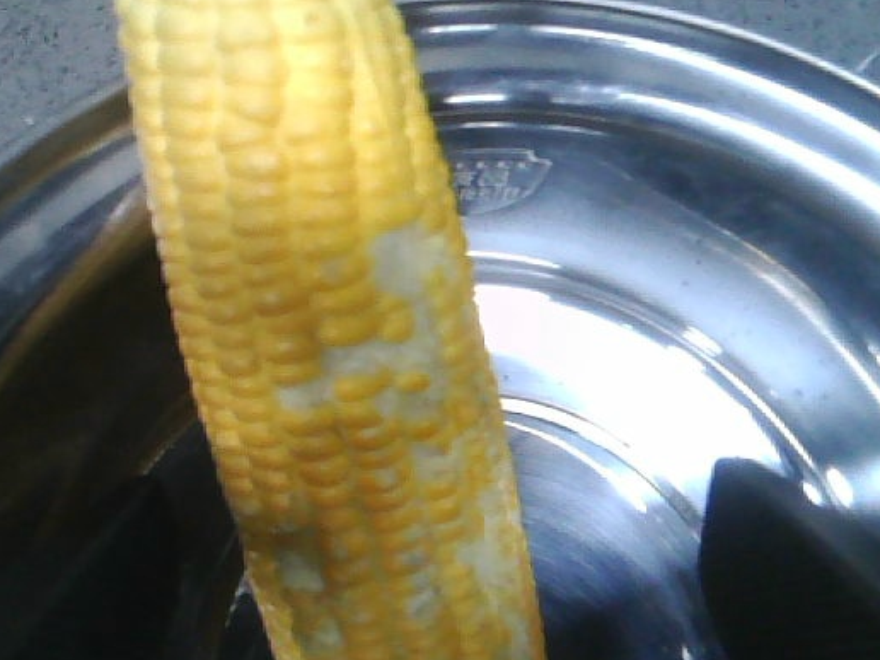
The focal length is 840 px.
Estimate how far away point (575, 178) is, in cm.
17.9
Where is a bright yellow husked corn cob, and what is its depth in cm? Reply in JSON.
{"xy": [311, 239], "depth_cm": 10.5}
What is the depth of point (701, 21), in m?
0.158
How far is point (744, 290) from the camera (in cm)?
18.8
